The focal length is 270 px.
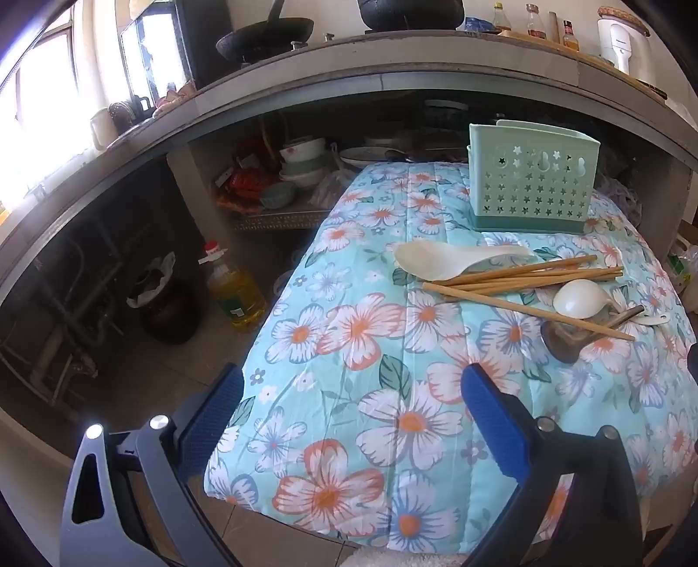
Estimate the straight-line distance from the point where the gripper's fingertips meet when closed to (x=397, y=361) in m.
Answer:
0.070

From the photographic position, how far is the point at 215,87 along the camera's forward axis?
0.396 m

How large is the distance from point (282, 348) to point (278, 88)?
475mm

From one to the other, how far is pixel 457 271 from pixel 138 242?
52.45 inches

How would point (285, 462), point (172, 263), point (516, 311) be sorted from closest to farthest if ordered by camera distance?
point (285, 462) < point (516, 311) < point (172, 263)

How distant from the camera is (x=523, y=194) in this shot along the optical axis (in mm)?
262

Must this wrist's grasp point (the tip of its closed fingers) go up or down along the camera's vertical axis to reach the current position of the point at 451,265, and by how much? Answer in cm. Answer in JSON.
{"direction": "up", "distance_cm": 6.4}

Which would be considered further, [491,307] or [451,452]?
[491,307]

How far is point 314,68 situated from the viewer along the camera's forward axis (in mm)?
347

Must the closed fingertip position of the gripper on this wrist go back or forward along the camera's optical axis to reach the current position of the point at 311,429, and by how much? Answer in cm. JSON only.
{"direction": "forward", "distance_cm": 3.3}

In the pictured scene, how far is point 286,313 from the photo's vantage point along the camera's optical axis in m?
0.259

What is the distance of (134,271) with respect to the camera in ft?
2.893

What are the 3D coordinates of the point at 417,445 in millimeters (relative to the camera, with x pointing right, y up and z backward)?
(42, -94, -145)

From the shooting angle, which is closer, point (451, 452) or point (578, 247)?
point (451, 452)

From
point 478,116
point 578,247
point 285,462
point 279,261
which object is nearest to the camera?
point 285,462

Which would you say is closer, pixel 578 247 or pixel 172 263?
pixel 578 247

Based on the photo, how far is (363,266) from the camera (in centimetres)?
27.2

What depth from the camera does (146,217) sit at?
984 millimetres

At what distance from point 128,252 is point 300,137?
0.938m

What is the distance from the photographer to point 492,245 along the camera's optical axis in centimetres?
27.6

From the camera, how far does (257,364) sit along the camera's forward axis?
21.6 cm

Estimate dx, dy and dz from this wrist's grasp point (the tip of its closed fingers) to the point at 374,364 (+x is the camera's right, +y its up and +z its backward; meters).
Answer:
(0.019, -0.017, -0.060)

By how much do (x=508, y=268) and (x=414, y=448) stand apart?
0.194 metres

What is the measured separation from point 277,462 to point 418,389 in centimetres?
10.9

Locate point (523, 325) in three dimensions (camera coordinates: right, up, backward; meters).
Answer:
(0.147, -0.027, -0.191)

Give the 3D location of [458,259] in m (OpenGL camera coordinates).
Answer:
(0.111, 0.035, -0.258)

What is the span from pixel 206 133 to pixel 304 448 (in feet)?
2.394
